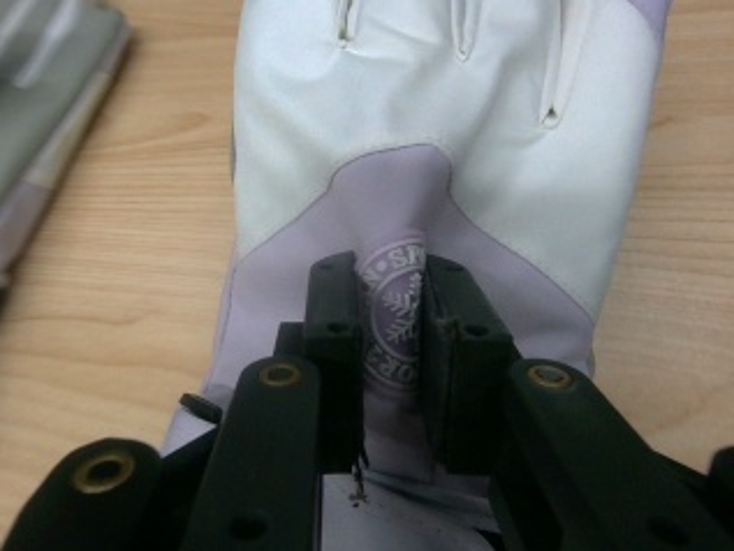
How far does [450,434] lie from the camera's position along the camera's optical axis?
0.08m

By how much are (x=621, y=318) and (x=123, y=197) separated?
189mm

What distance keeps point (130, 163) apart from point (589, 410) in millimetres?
204

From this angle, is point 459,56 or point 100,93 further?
point 100,93

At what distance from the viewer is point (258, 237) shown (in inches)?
4.57

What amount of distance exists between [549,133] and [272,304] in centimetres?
7.1

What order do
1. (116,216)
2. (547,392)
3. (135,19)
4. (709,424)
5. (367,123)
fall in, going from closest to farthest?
(547,392)
(367,123)
(709,424)
(116,216)
(135,19)

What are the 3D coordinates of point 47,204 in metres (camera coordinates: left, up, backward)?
(0.136, 0.030, -0.204)

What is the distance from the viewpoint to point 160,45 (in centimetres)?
24.0

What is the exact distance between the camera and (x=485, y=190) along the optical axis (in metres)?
0.10

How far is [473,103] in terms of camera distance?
99 millimetres

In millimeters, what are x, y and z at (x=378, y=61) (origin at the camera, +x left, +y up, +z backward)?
(-2, 43, -101)

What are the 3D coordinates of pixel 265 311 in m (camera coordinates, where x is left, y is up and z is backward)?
(0.025, -0.009, -0.119)

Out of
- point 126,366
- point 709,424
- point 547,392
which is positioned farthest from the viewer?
point 126,366

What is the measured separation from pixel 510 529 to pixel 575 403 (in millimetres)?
21

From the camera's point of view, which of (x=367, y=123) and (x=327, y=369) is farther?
(x=367, y=123)

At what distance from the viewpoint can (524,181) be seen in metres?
0.10

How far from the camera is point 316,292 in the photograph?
8.8 cm

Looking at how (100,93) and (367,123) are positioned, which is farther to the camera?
(100,93)

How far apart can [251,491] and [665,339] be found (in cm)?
14.4

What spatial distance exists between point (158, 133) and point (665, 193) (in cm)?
19.9

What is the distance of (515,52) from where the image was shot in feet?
0.34

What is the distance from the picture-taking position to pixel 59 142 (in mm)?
198
